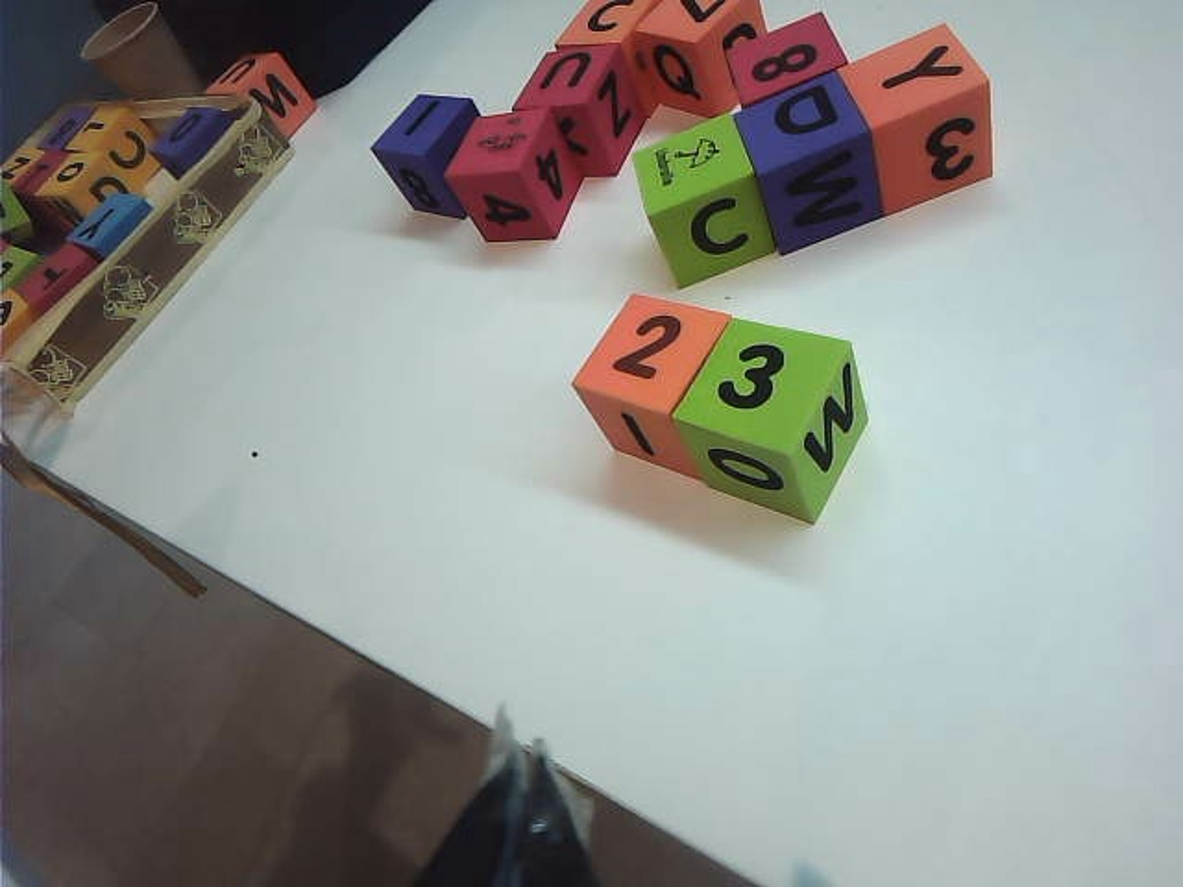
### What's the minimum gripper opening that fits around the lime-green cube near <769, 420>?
I'd put it at 6.5 centimetres.

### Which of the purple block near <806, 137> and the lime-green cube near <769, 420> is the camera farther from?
The purple block is further.

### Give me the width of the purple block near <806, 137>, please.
Close to 4.9 centimetres.

